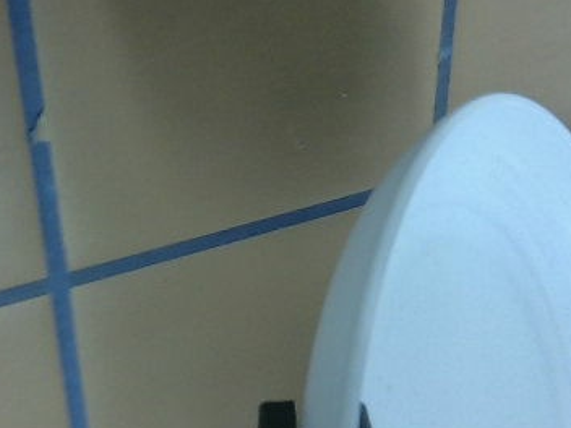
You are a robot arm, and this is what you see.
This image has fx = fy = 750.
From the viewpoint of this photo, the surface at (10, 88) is 13.3 inches away.
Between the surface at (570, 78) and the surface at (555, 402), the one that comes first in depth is the surface at (555, 402).
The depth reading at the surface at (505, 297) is 9.1 inches.
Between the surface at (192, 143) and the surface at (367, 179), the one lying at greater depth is the surface at (367, 179).
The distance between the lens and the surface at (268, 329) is 18.9 inches.
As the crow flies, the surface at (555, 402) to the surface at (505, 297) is 1.9 inches.
